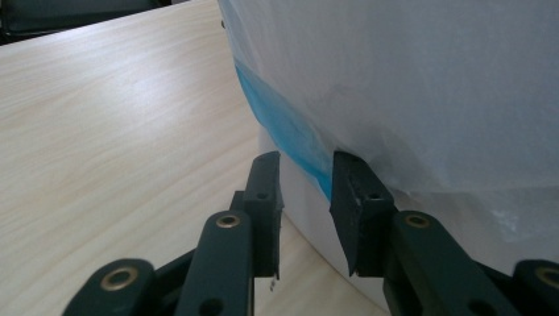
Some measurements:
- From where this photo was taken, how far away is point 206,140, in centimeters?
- Somewhere near 22.2 centimeters.
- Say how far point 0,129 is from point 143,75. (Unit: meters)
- Around 0.109 meters, point to point.
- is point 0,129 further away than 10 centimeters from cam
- Yep.
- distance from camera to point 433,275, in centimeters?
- I'd say 5.5 centimeters.
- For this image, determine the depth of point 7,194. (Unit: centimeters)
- Approximately 17.5 centimeters.
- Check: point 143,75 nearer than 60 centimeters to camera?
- Yep.
